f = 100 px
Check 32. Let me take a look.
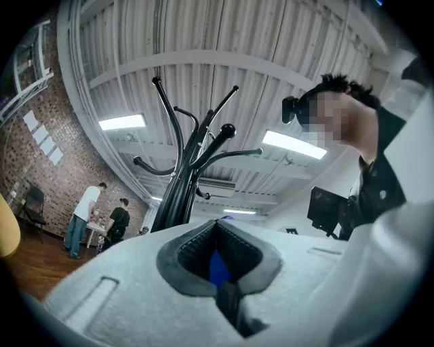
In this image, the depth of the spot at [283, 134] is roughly 113 centimeters.
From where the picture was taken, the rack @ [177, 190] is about 17 centimeters away.
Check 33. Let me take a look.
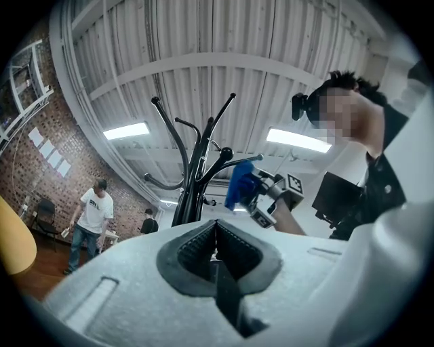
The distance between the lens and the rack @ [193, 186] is 21 centimeters.
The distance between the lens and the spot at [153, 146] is 231 centimeters.
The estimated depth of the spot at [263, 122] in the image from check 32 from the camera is 163 centimeters.
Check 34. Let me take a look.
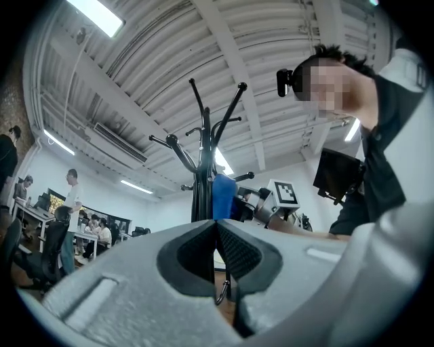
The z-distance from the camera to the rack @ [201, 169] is 25 centimeters.
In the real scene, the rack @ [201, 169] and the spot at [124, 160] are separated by 304 centimeters, point to point.
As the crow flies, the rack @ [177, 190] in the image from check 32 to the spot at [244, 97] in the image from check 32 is 175 centimeters.
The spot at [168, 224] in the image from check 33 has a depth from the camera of 445 centimeters.
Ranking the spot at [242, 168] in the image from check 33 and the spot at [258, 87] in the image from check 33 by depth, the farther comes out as the spot at [258, 87] in the image from check 33.
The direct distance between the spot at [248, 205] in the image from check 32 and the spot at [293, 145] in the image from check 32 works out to 365 centimeters.
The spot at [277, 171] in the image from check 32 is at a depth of 214 centimeters.
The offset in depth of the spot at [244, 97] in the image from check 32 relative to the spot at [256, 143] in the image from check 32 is -64 centimeters.
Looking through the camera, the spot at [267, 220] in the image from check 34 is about 17 centimeters away.
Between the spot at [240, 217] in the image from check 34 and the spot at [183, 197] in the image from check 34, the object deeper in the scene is the spot at [183, 197] in the image from check 34.
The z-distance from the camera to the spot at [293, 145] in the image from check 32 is 121 centimeters.
